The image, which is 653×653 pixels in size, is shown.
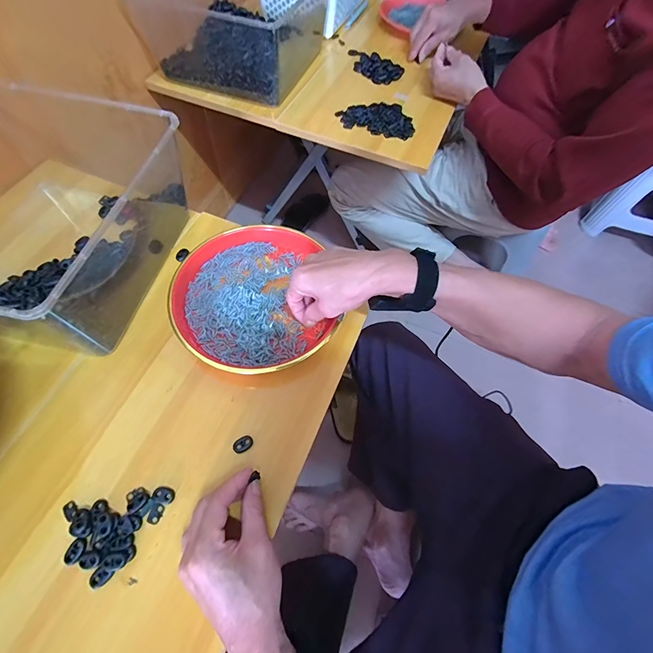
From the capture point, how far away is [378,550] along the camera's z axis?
2.067 feet

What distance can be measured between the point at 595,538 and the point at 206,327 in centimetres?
45.1

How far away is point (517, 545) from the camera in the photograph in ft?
1.292

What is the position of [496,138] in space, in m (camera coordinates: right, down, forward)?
(0.302, -0.335, 0.633)

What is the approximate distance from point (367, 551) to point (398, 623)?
0.258 meters

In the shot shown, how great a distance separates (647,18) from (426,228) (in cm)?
48.7

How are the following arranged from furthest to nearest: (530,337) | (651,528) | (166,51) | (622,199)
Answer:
(622,199), (166,51), (530,337), (651,528)

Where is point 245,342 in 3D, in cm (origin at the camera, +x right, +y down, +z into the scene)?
(-9.9, 1.9, 43.5)

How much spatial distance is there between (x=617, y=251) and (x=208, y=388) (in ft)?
4.137

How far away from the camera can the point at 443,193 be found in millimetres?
762

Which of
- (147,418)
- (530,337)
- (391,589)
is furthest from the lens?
(391,589)

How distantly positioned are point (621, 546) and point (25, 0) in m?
0.880

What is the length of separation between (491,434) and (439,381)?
10.5 cm

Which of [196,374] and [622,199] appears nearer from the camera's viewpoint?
[196,374]

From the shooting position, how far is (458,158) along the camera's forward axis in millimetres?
740

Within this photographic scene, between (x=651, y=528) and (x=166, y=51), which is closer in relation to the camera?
(x=651, y=528)

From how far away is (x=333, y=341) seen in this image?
45.9 cm

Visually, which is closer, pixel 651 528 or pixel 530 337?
pixel 651 528

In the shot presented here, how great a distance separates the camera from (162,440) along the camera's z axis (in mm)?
392

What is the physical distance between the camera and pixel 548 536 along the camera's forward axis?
0.369 meters

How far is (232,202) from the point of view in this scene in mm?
1159

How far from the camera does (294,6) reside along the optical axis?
720 mm

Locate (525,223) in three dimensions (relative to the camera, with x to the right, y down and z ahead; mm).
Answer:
(406, -210, 726)
